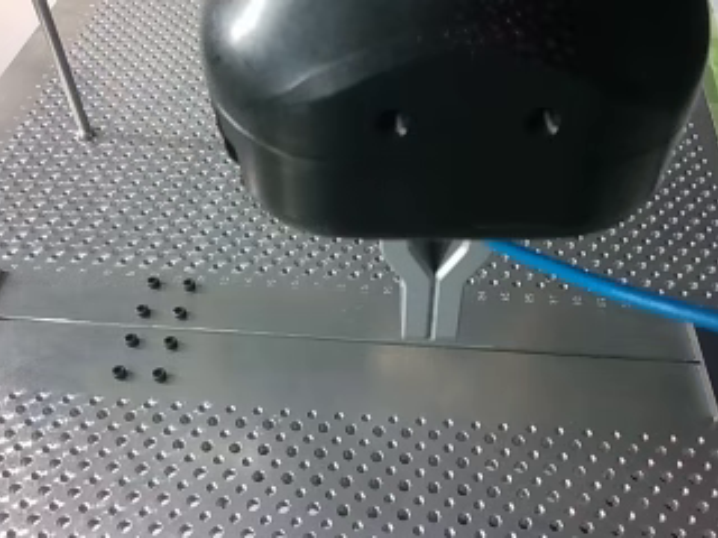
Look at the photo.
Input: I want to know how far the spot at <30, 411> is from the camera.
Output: approximately 50.0 centimeters
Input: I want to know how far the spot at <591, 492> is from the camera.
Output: approximately 45.6 centimeters
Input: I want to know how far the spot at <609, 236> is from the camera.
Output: approximately 61.8 centimeters
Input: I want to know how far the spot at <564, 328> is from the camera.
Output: approximately 54.8 centimeters
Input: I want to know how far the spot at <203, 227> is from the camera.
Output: approximately 62.8 centimeters
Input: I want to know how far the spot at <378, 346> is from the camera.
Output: approximately 53.8 centimeters
